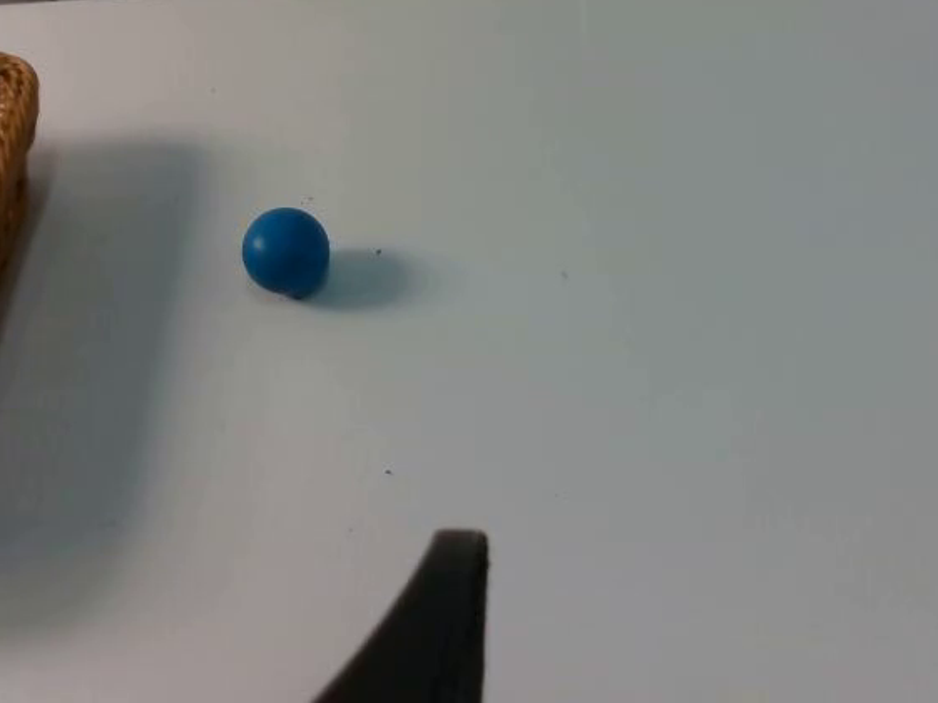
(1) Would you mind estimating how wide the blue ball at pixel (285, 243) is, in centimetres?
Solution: 4.1 cm
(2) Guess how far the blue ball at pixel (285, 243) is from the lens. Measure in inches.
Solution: 19.2 in
